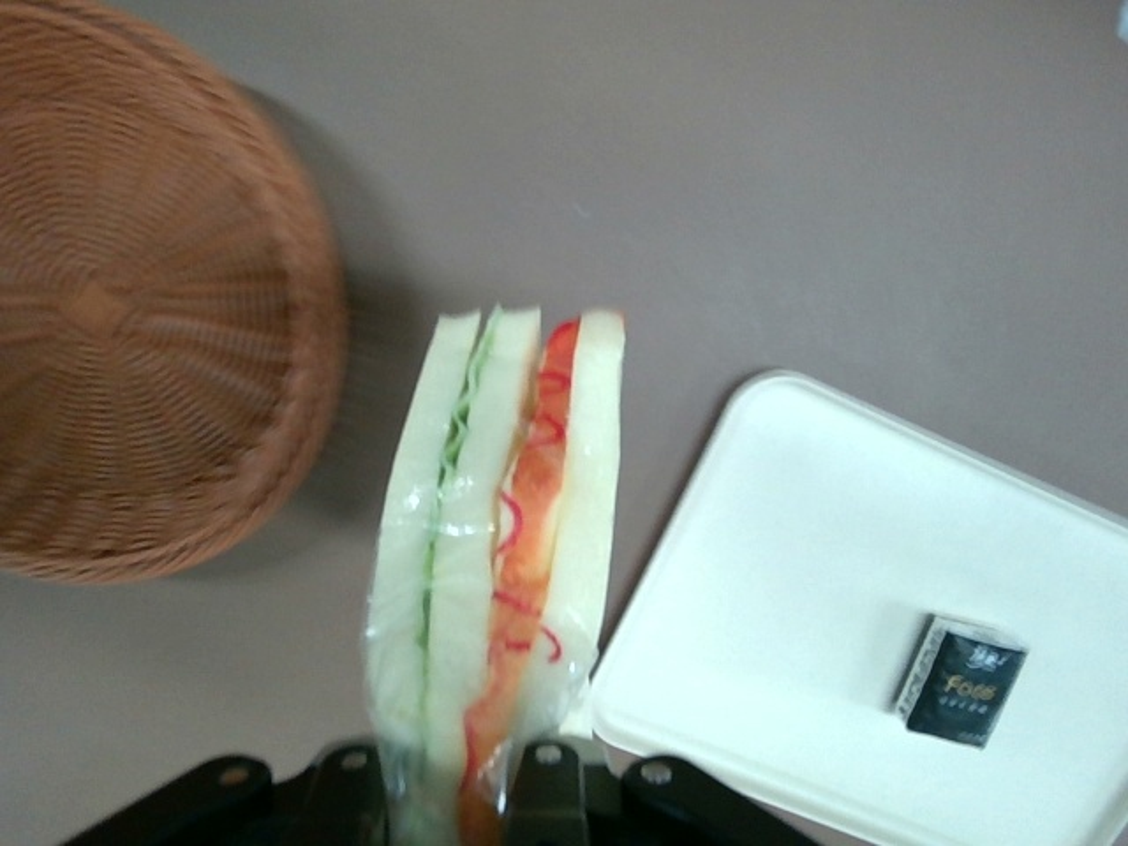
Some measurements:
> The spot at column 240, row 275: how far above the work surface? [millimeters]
16
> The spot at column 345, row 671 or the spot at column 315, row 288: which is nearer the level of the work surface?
spot at column 345, row 671
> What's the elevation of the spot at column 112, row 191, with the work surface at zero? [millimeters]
17
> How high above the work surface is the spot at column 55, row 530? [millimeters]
37
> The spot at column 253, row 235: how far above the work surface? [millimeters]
17
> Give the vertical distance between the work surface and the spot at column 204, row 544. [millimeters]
51
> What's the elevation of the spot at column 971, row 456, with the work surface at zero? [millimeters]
0
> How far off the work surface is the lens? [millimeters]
403
